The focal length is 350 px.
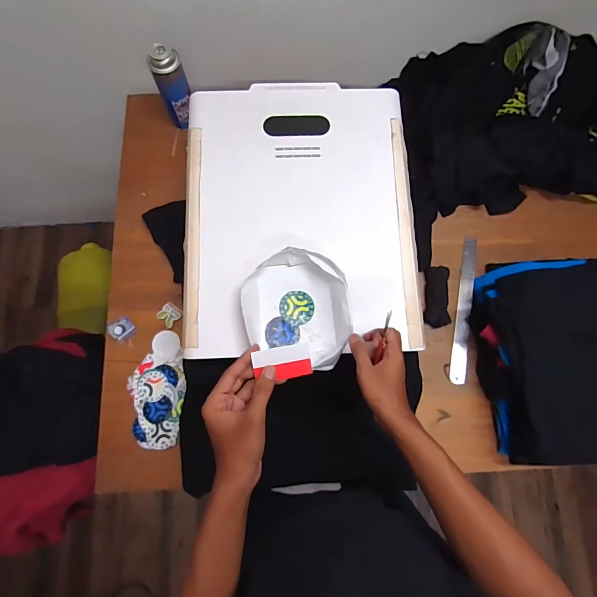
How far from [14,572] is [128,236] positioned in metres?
1.388

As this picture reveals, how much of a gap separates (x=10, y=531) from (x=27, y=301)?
1.012 metres

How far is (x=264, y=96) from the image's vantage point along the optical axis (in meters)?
0.673

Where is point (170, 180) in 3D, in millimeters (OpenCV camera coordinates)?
(-297, -273, 821)

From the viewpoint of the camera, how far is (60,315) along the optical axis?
1372mm

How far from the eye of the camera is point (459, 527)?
396mm

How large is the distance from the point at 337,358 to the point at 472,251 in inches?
17.89

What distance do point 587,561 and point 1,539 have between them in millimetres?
1929

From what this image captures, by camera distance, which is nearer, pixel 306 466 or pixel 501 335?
pixel 501 335

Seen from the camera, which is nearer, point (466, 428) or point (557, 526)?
point (466, 428)

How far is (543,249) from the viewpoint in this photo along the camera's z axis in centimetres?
82.3

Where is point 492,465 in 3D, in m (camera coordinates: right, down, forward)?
(0.386, 0.332, 0.701)

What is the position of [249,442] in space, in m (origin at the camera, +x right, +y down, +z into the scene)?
(-0.054, 0.160, 0.392)

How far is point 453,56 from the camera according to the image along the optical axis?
790 mm

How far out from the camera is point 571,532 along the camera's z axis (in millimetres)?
1377

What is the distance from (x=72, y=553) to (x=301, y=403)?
1.315 m

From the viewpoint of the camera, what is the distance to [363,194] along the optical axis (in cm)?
62.8

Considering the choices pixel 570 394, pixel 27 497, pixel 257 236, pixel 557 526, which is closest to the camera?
pixel 257 236

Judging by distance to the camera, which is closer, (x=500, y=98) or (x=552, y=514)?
(x=500, y=98)

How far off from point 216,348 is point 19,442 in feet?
2.631

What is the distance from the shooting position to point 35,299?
1.537 metres

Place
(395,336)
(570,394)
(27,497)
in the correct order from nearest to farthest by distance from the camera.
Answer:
(395,336)
(570,394)
(27,497)

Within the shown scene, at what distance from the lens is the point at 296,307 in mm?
586
